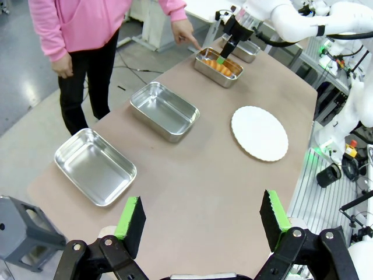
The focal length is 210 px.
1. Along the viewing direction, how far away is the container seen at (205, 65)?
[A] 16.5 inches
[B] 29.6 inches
B
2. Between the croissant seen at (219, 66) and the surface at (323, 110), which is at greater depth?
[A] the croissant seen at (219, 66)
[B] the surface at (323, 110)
B
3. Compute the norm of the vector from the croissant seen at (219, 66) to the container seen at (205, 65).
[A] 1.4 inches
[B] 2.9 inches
B
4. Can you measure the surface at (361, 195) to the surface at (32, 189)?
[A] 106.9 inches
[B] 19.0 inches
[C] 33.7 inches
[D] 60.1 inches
D
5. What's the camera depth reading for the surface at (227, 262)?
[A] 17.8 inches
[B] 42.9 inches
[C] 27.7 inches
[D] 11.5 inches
A
